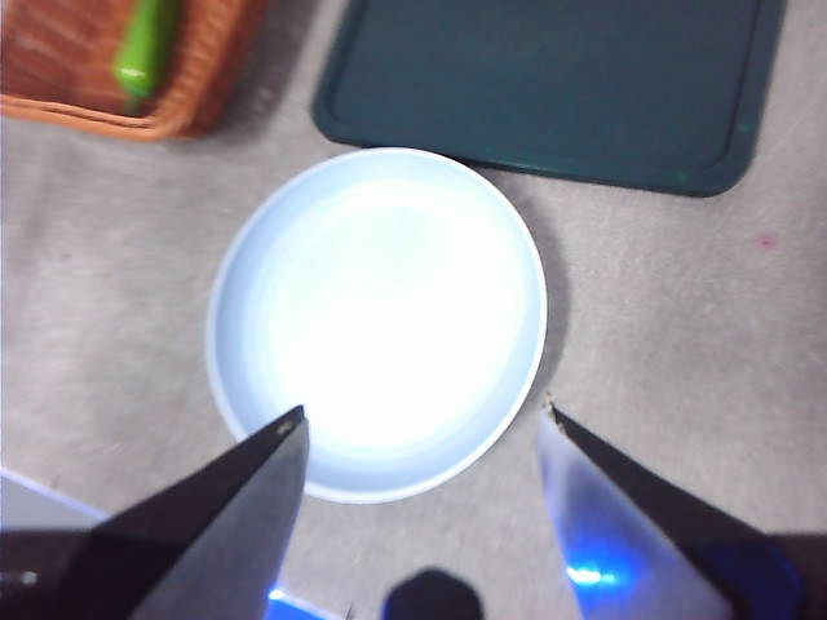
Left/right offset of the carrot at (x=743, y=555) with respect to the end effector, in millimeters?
This image doesn't seem to have a carrot in it.

